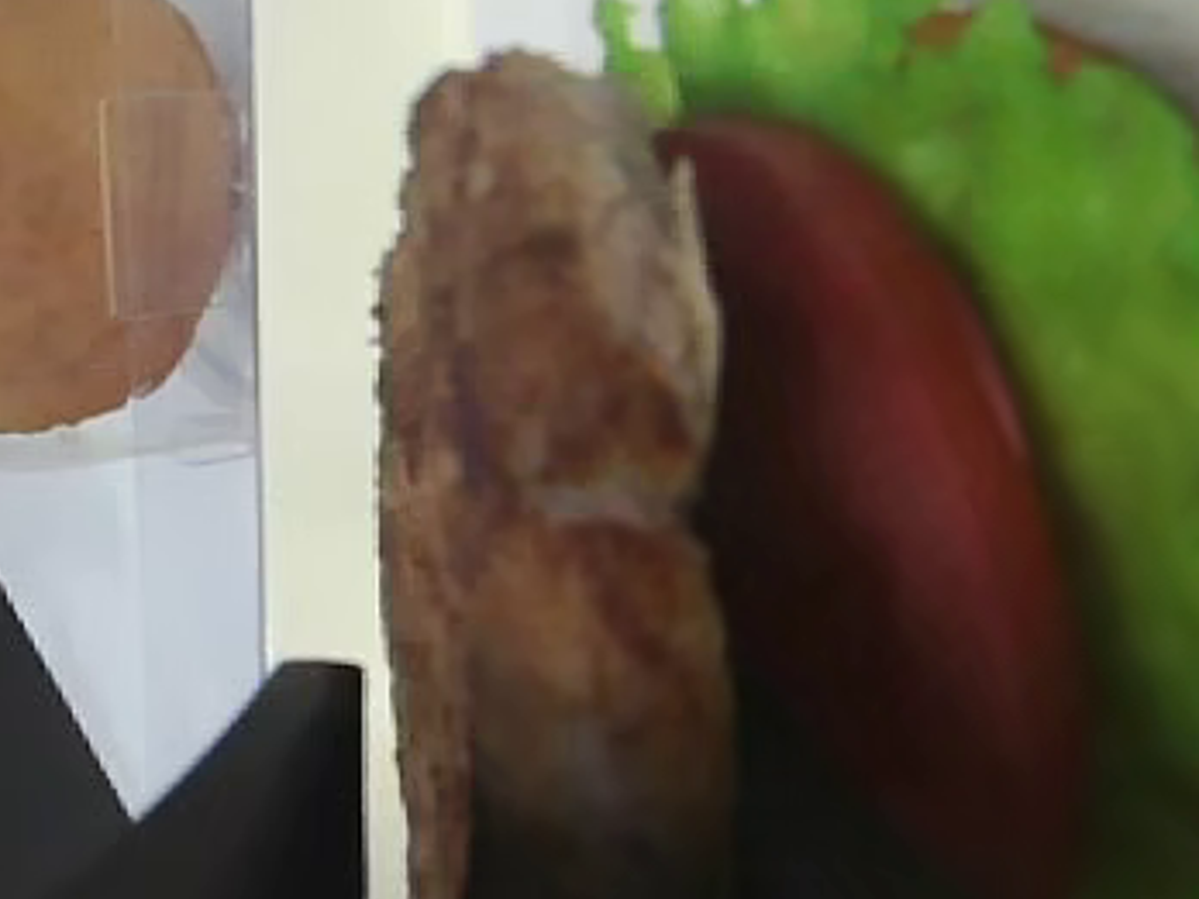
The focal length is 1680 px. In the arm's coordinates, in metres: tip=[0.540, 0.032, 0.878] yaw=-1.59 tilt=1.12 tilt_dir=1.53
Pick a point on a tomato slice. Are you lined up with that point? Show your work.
Tomato slice: at (880, 518)
Spot straight below the gripper: (1060, 618)
Error right in the picture ~ 0.013 m, after correcting for the viewing angle (in raw pixels, the point is left of the landing spot)
Error up in the picture ~ 0.019 m
Picture right, in the arm's axes = (cos(yaw), sin(yaw)) = (cos(-1.59), sin(-1.59)) = (-0.019, -1.000)
Picture up, in the arm's axes = (-sin(yaw), cos(yaw)) = (1.000, -0.019)
Move = error right * picture right + error up * picture up = 0.013 * (-0.019, -1.000) + 0.019 * (1.000, -0.019) = (0.019, -0.013) m
Goal = tip + move = (0.540, 0.032) + (0.019, -0.013) = (0.559, 0.019) m
Length of the move = sqrt(0.019**2 + (-0.013)**2) = 0.023 m
Lined up (within 0.02 m)? 0.023 >= 0.02, so no
